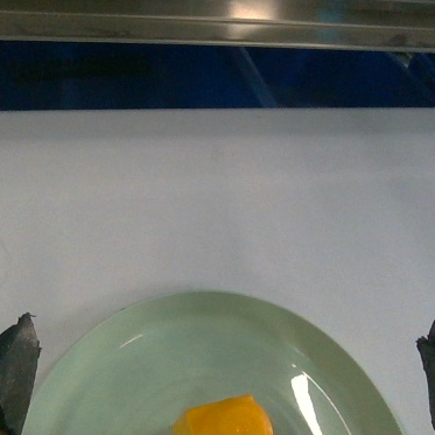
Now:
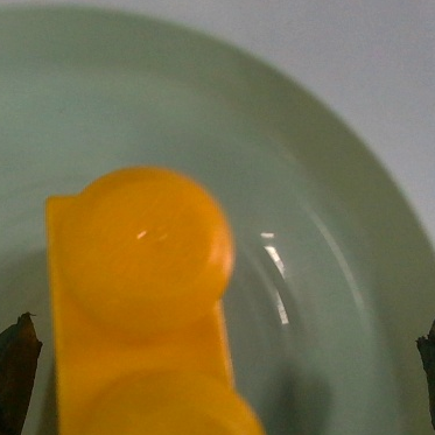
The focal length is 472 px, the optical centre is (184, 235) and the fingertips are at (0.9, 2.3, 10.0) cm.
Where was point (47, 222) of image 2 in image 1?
[188, 422]
